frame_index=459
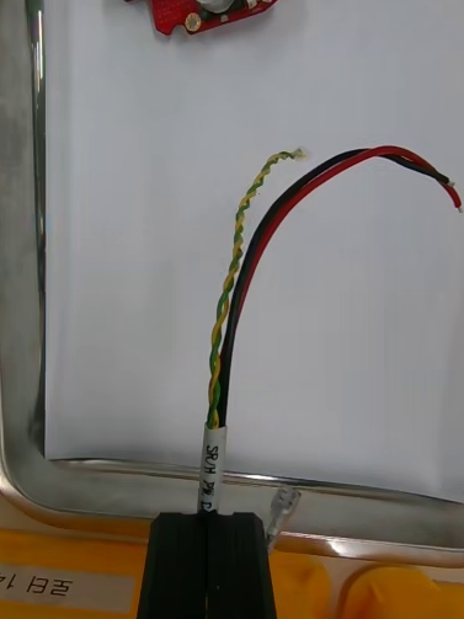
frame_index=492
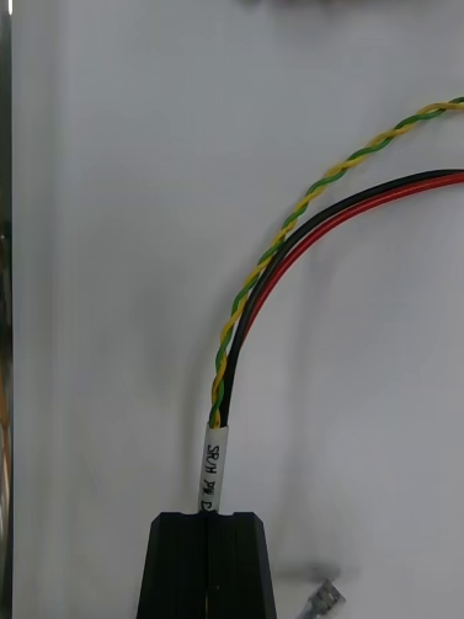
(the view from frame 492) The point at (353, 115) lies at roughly 4 inches from the camera.
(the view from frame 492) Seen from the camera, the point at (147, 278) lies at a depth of 5 inches.
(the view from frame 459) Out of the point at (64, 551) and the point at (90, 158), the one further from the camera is the point at (64, 551).
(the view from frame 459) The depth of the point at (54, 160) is 8 inches.
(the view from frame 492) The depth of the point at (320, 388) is 5 inches.
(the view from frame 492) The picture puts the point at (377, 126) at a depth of 4 inches.
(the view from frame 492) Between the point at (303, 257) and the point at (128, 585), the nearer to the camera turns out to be the point at (303, 257).
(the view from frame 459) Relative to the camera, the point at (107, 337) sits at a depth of 9 inches.
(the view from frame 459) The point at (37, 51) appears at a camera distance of 7 inches.
